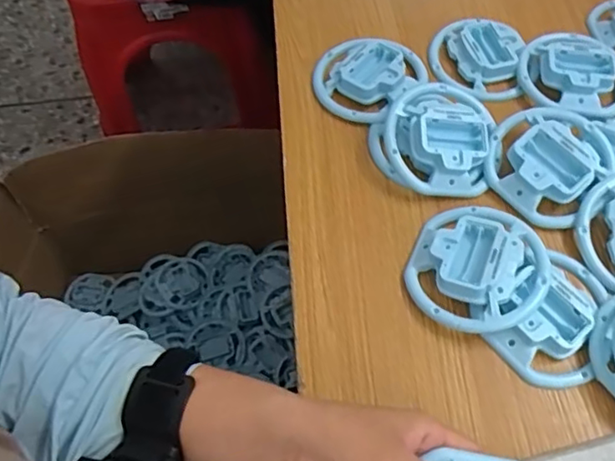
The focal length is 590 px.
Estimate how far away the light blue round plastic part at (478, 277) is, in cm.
43.8
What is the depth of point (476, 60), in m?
0.554
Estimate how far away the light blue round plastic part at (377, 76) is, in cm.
54.4
